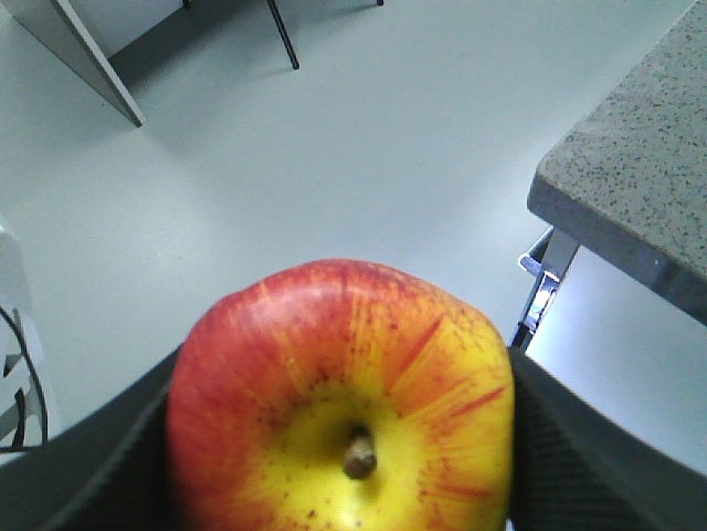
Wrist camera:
What's the z-distance of the floor located at (333, 143) from the camera in centimeters? Tell me briefly. Its depth is about 149 centimeters.
Checking: how far is the spot at pixel (431, 205) from my camera right now in centimeters? Tell me briefly. Its depth is about 136 centimeters.
Tell me the distance from the viewpoint to the spot at pixel (235, 166). (Unit: centimeters) Tell me briefly. Maybe 149 centimeters.
Which of the spot at pixel (229, 249) and the spot at pixel (99, 89) is at the front, depth-wise? Tell me briefly. Going with the spot at pixel (229, 249).
